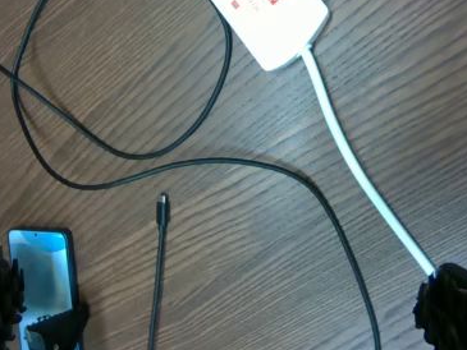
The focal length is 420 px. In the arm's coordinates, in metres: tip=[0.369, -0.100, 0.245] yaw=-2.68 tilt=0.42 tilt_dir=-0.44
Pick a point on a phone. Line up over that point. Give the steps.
Phone: at (40, 247)
Spot straight below the gripper: (316, 143)
Offset right in the picture: about -0.270 m
Offset up in the picture: about -0.116 m
Picture right, in the arm's axes = (cos(yaw), sin(yaw)) = (cos(-2.68), sin(-2.68)) = (-0.895, -0.445)
Picture up, in the arm's axes = (-sin(yaw), cos(yaw)) = (0.445, -0.895)
Move = offset right * picture right + offset up * picture up = -0.270 * (-0.895, -0.445) + (-0.116) * (0.445, -0.895) = (0.190, 0.224) m
Target = tip + move = (0.369, -0.100) + (0.190, 0.224) = (0.559, 0.124) m
Length of the move = sqrt(0.190^2 + 0.224^2) = 0.294 m
Lined up before the move (within 0.02 m)? 0.294 >= 0.02, so no
